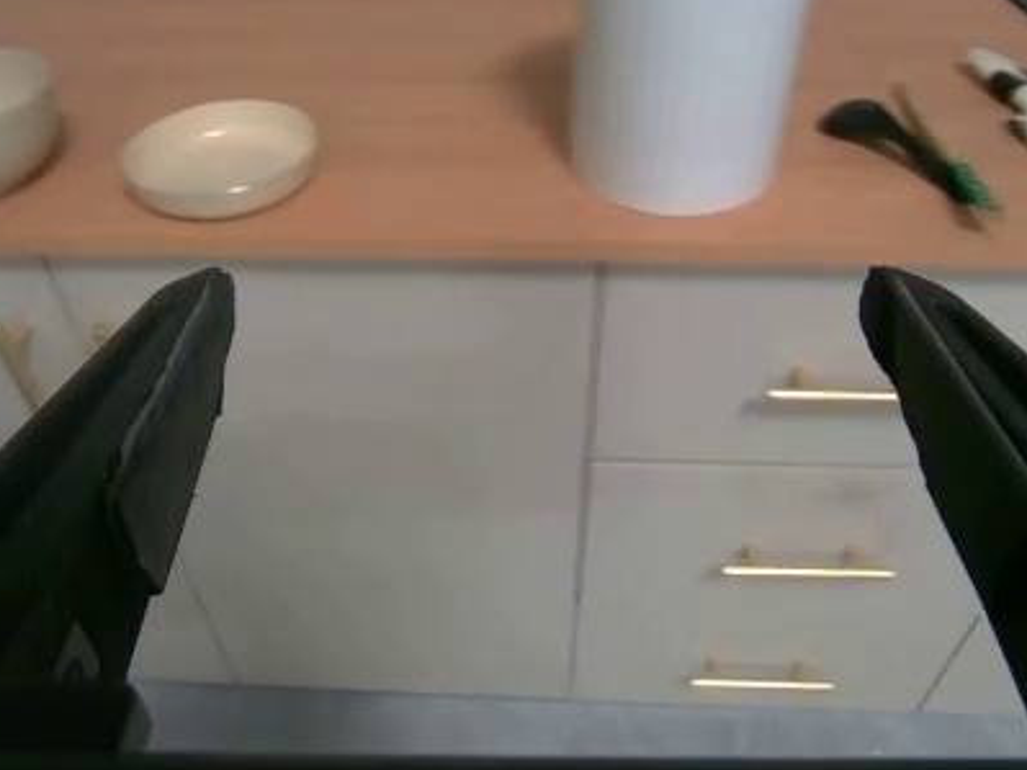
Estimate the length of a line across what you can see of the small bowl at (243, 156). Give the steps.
Physical size: about 12.8 cm
Endpoints: (125, 173), (317, 146)
Apparent size = sqrt((317 - 125)^2 + (173 - 146)^2) = 194 px
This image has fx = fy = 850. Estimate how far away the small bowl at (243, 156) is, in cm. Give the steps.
Depth = focal length * physical size / apparent size = 850 * 12.8 / 194 = 56.1 cm
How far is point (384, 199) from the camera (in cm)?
56.4
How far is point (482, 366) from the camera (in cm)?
62.3
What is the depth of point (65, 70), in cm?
73.6
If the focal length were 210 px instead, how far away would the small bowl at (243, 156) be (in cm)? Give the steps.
Depth = focal length * physical size / apparent size = 210 * 12.8 / 194 = 13.9 cm
